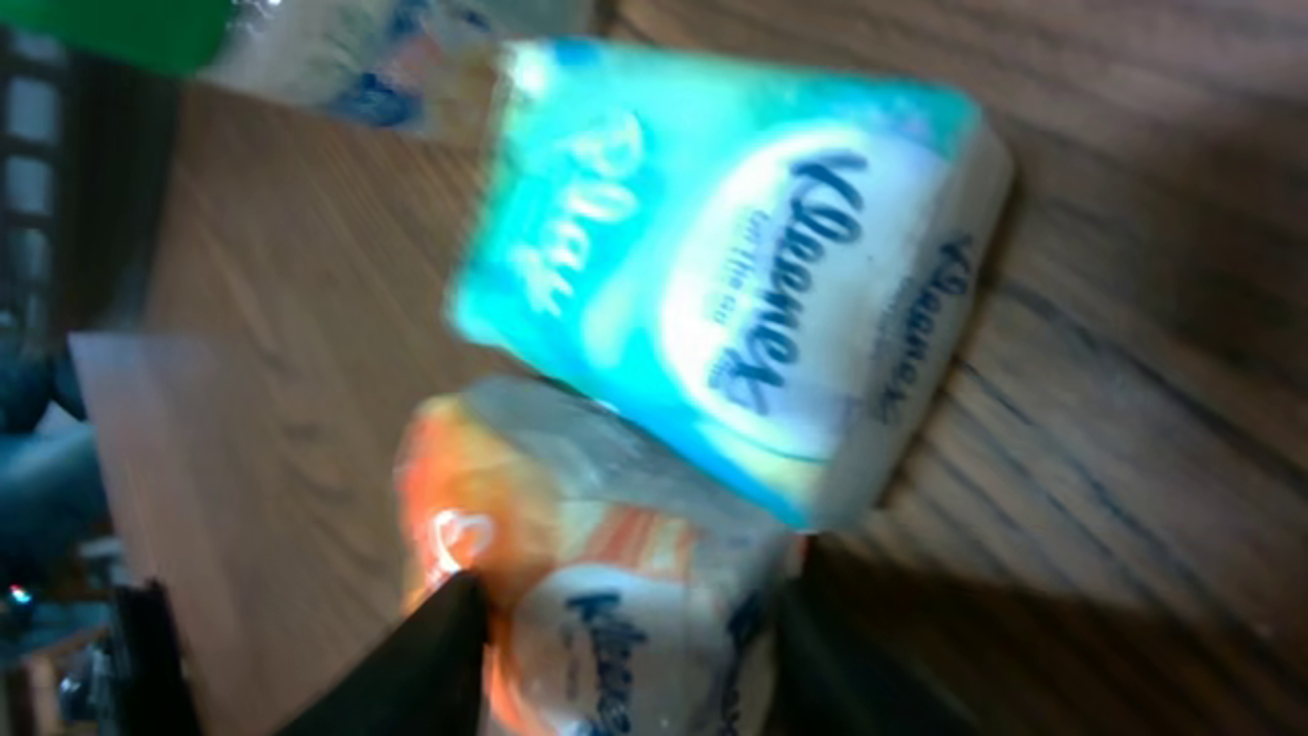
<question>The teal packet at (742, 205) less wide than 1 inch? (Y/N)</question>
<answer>N</answer>
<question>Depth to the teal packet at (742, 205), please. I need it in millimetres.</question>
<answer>74 millimetres</answer>
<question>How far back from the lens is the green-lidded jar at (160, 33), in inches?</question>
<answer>3.7 inches</answer>
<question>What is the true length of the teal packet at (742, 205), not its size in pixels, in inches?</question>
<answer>2.8 inches</answer>
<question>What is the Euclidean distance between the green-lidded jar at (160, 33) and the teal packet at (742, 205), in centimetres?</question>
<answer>8.8 centimetres</answer>
